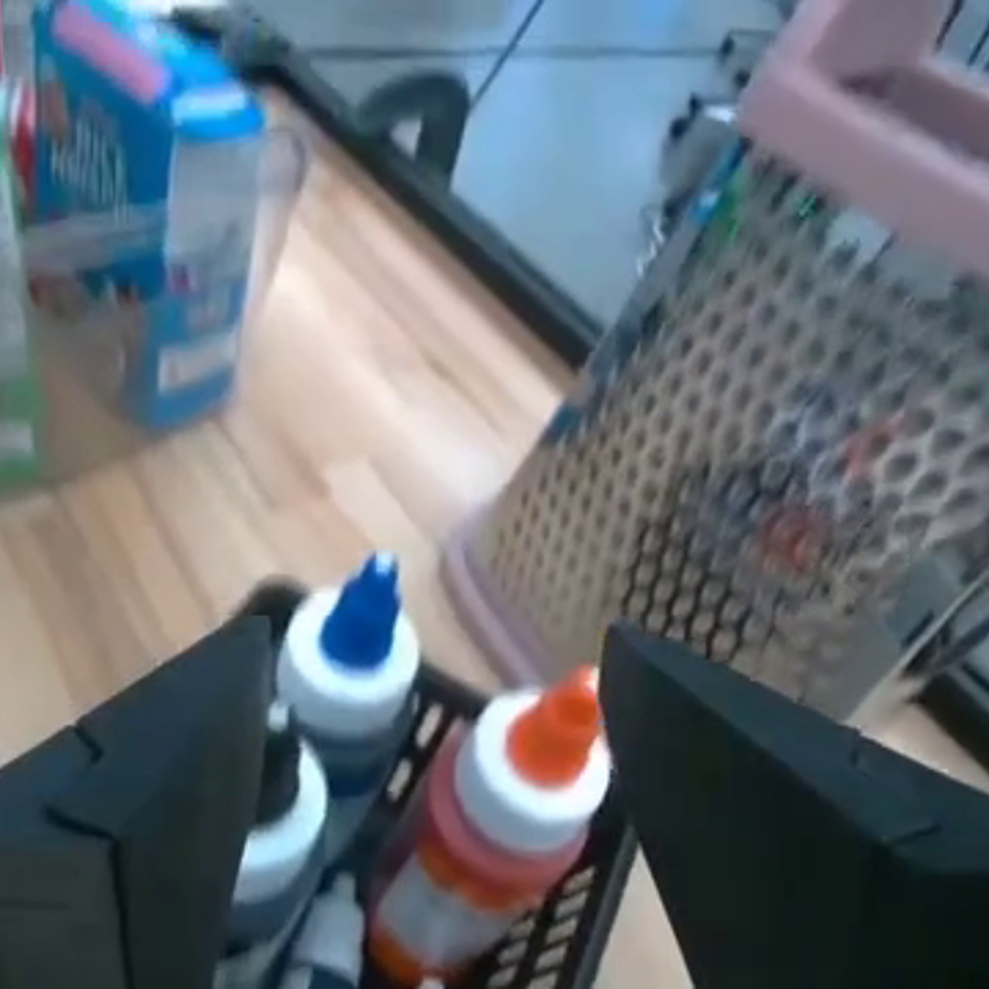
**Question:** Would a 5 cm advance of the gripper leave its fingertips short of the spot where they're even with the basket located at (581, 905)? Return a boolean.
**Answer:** True

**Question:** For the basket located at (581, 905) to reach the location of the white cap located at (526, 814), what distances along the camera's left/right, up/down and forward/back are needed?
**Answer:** 2.1 cm to the left, 3.7 cm up, 4.3 cm back

